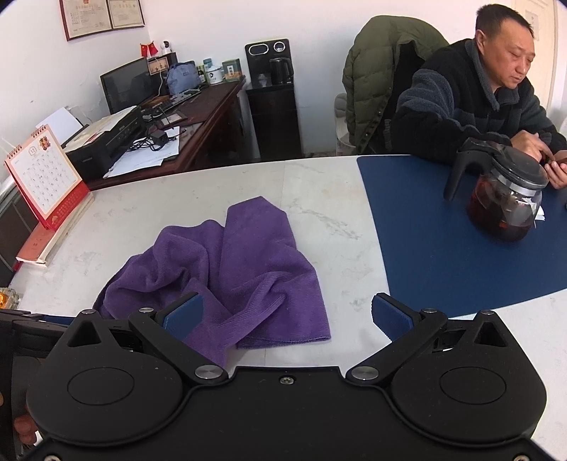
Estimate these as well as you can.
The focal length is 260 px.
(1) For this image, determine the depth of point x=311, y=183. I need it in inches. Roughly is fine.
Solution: 20 inches
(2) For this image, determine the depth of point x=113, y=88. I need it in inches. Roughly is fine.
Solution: 41 inches
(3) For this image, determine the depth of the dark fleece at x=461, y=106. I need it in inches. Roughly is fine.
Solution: 22 inches
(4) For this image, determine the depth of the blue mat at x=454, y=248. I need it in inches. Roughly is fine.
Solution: 14 inches
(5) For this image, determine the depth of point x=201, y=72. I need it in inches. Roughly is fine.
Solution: 62 inches
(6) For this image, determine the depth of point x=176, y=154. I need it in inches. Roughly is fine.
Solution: 30 inches
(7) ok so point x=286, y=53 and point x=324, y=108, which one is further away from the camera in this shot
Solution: Point x=324, y=108
